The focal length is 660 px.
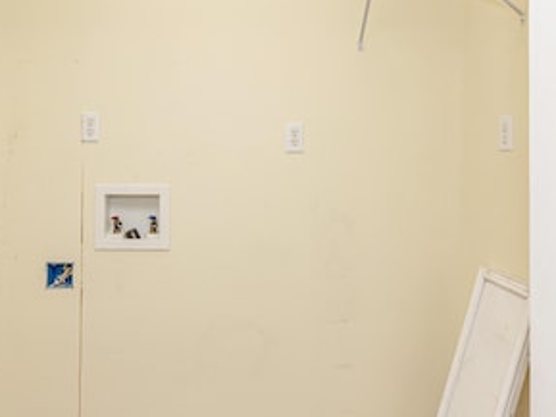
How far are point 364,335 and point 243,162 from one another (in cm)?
77

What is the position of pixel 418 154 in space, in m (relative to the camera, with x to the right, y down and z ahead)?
(0.51, -0.20, 2.46)

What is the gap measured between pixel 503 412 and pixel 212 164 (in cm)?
122

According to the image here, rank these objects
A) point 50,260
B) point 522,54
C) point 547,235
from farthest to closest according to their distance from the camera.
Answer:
point 50,260 > point 522,54 > point 547,235

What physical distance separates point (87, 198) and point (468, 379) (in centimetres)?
145

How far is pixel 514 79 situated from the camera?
207 centimetres

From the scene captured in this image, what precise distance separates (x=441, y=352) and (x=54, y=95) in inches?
67.0

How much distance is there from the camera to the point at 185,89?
7.80 feet

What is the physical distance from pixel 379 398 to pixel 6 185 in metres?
1.58

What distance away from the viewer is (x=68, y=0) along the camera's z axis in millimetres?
2318

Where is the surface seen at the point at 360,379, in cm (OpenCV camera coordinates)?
(29, 62, 250)

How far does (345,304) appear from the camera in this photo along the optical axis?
2477 millimetres

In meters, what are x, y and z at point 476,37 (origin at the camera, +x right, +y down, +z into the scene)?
(0.69, -0.60, 2.34)

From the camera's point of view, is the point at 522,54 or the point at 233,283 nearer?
the point at 522,54

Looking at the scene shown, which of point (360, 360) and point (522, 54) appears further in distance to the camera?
point (360, 360)

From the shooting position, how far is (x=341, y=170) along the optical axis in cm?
244

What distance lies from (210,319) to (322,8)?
121cm

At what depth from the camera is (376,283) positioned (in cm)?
248

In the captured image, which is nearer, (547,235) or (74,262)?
(547,235)

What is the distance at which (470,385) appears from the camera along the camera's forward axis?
2.25 meters

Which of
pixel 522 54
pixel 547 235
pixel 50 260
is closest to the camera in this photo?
pixel 547 235

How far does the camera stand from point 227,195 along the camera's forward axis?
95.2 inches

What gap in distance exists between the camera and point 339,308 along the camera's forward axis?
2478 millimetres
